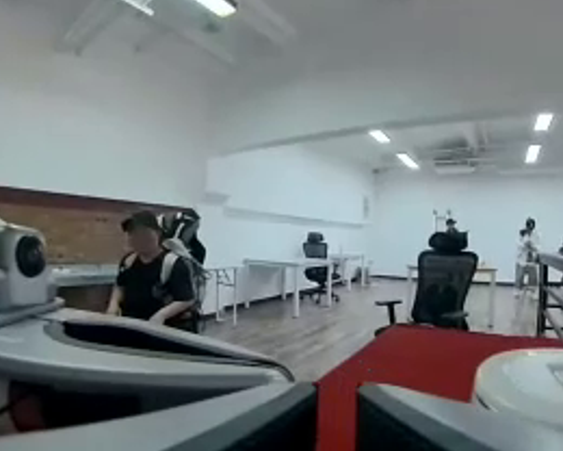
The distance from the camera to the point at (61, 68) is 8 ft.
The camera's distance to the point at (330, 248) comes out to 18 ft.
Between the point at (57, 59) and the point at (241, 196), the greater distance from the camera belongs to the point at (241, 196).
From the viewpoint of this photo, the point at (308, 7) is 9 ft away.
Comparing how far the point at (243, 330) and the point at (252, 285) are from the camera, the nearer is the point at (243, 330).
